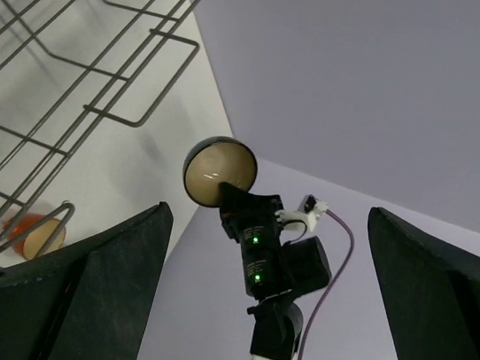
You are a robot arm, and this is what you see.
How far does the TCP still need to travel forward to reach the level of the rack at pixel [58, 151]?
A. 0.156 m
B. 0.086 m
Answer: A
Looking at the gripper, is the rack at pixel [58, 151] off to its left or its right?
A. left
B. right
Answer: A
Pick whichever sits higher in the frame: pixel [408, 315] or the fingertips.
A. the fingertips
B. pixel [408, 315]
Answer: A
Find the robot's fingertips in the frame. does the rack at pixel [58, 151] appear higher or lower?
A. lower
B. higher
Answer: B
